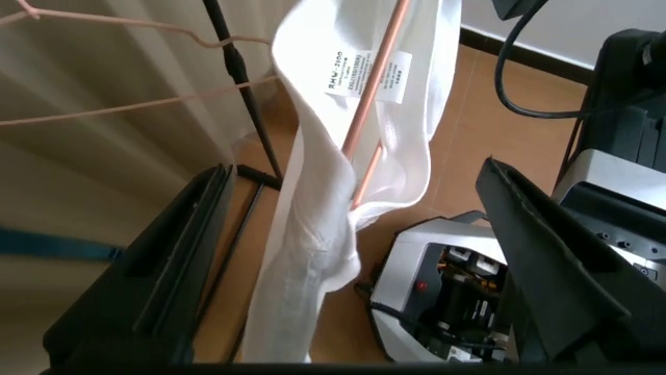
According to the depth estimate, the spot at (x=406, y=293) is 1.079 m from the camera.
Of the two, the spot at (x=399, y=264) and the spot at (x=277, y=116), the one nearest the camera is the spot at (x=399, y=264).
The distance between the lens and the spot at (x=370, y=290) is 1.136 m.
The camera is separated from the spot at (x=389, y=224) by 1.344 m.
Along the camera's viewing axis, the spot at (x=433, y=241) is 1.062 m out.
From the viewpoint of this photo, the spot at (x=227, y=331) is 1.228 m away.
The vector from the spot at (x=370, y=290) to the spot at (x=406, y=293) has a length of 0.121 m.
